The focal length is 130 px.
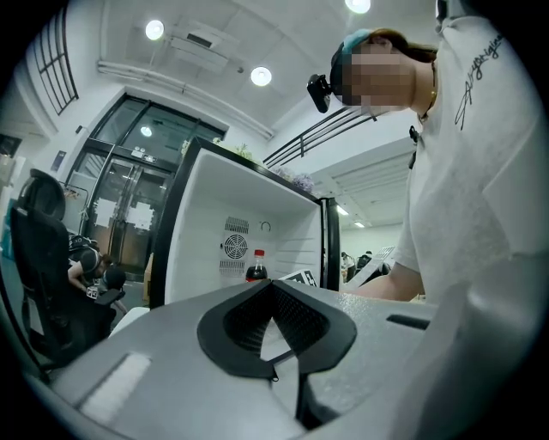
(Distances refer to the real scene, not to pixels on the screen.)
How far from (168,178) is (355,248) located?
22.326ft

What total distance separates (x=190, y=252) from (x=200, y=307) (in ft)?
1.117

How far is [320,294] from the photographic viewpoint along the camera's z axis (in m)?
0.078

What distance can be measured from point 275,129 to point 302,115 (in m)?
1.055

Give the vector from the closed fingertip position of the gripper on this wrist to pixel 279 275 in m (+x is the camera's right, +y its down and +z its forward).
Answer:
(0.012, 0.168, 0.370)

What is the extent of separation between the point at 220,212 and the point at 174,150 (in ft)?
11.952

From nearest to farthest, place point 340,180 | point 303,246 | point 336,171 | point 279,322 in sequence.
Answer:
point 279,322, point 303,246, point 336,171, point 340,180

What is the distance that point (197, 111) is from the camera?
2.720 metres

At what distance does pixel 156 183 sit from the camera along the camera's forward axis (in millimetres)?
2288

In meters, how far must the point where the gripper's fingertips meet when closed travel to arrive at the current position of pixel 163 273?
0.164

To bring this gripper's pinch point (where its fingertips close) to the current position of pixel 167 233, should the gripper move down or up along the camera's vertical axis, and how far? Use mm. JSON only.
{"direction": "up", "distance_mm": 33}

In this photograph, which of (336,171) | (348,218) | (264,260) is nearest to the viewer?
(264,260)

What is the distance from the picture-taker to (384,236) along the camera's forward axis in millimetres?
4204

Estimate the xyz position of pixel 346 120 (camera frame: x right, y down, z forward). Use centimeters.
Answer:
(135.8, -182.2, 188.1)

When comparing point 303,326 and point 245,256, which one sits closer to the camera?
point 303,326

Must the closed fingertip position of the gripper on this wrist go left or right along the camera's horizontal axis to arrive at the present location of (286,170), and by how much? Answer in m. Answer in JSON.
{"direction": "right", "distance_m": 0.031}

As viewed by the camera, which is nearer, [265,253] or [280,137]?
[265,253]

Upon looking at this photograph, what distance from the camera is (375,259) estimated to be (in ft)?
1.618

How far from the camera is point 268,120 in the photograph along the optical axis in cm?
357.0

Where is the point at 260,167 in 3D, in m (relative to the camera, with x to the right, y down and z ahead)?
(-0.031, -0.119, 0.285)

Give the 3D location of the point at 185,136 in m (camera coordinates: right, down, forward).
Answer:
(-2.415, -2.259, 2.787)

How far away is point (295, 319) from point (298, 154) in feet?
10.008

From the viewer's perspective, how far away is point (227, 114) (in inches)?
124.08

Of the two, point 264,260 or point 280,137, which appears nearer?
point 264,260

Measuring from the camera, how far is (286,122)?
351.8 cm

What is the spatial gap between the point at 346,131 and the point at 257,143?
9.146 feet

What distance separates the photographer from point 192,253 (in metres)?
0.336
